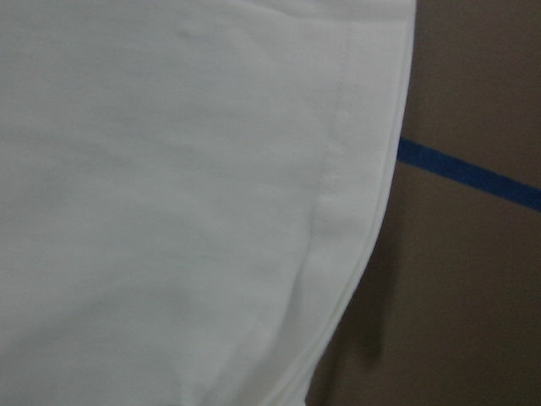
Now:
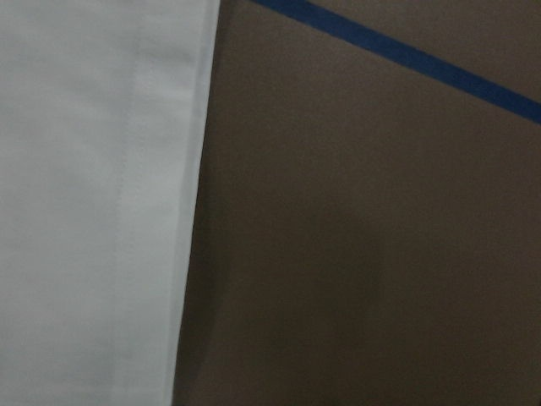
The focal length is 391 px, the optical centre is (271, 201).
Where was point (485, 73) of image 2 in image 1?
out of view
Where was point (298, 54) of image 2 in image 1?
[455, 215]
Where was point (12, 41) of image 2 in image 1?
[199, 234]
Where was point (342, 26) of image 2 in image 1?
[494, 184]
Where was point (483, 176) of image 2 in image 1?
out of view
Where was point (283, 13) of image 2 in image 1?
[441, 176]
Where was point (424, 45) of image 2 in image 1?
out of view
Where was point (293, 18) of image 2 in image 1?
[450, 180]
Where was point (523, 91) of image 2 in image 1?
out of view
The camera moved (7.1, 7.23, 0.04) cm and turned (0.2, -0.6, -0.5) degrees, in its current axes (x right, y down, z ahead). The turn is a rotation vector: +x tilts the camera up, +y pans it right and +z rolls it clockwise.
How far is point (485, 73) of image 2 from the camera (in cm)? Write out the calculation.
Match in image 1: out of view, so can't triangulate
Depth ≈ 19.3 cm
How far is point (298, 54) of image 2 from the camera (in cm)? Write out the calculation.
Match in image 1: (455, 215)
Lens distortion: small
Without the rotation = (455, 215) rotated by (-0.2, 0.6, 0.5) degrees = (460, 218)
Parallax in y = 218 - 54 = 164 px
Pixels from centre = 218 - 201 = 17 px
Depth = (focal length * move down - pixels from centre * move ahead) / parallax = (391 * 7.23 - 17 * 0.04) / 164 = (2826.93 - 0.68) / 164 = 2826.25 / 164 = 17.2 cm
